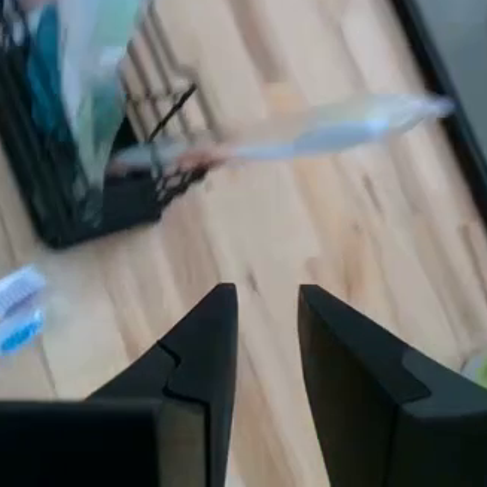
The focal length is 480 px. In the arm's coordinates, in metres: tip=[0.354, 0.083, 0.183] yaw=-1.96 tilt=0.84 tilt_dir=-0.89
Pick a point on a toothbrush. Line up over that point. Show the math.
Toothbrush: pixel (11, 294)
Going straight down, the gripper lands at: (78, 360)
Offset right in the picture ~ -0.041 m
Offset up in the picture ~ 0.032 m
Picture right, in the arm's axes = (cos(yaw), sin(yaw)) = (cos(-1.96), sin(-1.96)) = (-0.379, -0.925)
Picture up, in the arm's axes = (-sin(yaw), cos(yaw)) = (0.925, -0.379)
Move = offset right * picture right + offset up * picture up = -0.041 * (-0.379, -0.925) + 0.032 * (0.925, -0.379) = (0.045, 0.026) m
Goal = tip + move = (0.354, 0.083) + (0.045, 0.026) = (0.399, 0.109) m
Length of the move = sqrt(0.045**2 + 0.026**2) = 0.052 m
Lined up before moving (within 0.02 m)? 0.052 >= 0.02, so no
